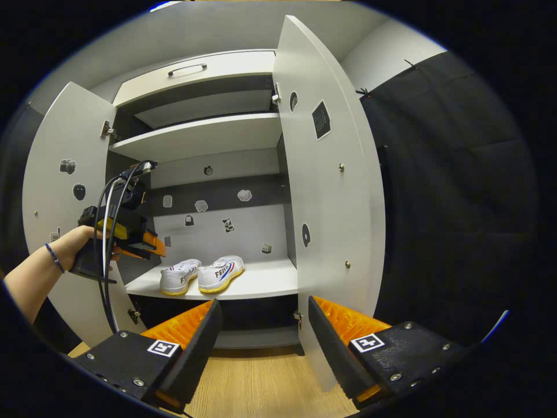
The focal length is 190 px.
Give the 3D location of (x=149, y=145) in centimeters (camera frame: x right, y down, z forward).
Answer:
(-36.7, -21.5, 40.9)

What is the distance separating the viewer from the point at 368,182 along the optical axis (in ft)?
0.41

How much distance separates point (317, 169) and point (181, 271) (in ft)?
1.21

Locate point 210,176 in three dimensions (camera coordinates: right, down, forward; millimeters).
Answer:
(-246, -139, 636)

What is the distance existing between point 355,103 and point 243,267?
1.877ft

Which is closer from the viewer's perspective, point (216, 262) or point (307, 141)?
point (307, 141)

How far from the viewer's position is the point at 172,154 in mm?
537

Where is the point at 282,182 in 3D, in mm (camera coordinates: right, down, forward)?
(14, -106, 632)

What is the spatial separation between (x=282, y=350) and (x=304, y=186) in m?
0.60

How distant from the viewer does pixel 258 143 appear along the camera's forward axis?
1.972 ft

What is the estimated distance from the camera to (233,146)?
23.30 inches

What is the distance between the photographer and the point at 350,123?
0.427ft

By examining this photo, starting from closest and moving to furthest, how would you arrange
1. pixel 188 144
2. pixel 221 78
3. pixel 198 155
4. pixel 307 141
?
pixel 307 141 → pixel 221 78 → pixel 188 144 → pixel 198 155

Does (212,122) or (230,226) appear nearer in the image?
(212,122)

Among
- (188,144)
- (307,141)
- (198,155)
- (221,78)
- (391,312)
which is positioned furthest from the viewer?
(391,312)

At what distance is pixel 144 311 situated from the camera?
376 millimetres

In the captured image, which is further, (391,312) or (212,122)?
(391,312)

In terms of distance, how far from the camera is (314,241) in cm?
25.6

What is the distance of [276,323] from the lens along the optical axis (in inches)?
18.64

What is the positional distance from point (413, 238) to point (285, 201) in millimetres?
706

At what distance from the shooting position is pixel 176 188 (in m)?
0.61

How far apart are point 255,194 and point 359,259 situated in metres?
0.55

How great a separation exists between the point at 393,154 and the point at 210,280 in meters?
1.05
